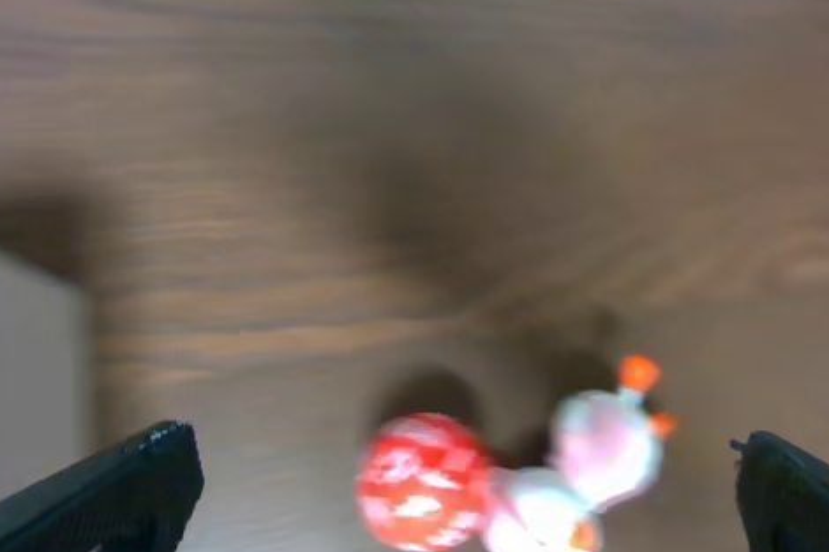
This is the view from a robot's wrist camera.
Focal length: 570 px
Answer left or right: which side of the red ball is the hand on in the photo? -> right
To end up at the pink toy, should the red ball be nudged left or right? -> right
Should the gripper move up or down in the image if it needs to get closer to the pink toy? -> down
